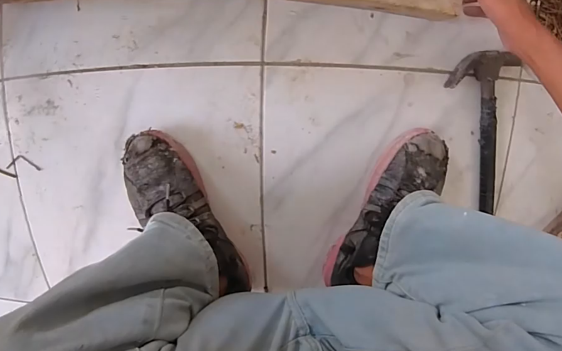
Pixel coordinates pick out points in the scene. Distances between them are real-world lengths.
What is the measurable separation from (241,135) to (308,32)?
0.529 ft

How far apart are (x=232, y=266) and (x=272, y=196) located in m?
0.122

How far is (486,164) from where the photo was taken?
0.548 meters

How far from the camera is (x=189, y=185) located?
0.495 meters

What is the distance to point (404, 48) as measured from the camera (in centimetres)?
49.0

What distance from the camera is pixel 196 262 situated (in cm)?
39.5

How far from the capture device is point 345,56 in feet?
1.594

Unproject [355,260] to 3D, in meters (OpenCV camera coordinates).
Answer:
(0.097, 0.113, 0.502)

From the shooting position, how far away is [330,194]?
564mm

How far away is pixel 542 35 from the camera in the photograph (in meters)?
0.317

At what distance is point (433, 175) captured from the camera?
1.694ft

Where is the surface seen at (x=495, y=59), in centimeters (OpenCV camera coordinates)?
(29.9, -16.6, 47.3)

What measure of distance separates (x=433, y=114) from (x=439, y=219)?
22.8 centimetres

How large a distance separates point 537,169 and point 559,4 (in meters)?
0.299

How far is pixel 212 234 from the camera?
46.8cm

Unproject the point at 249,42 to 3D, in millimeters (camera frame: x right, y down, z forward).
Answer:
(-44, -169, 476)
